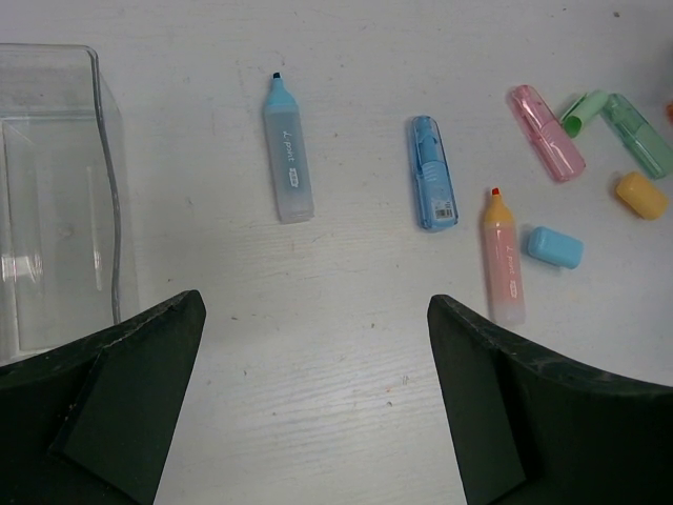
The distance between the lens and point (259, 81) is two hundred eighty-seven millimetres.
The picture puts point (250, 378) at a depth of two hundred sixty-seven millimetres.
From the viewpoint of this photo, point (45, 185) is two hundred fifty millimetres away.
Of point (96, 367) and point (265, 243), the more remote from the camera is point (265, 243).
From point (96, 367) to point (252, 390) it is one hundred ninety-two millimetres.
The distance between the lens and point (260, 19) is two hundred ninety-one millimetres.
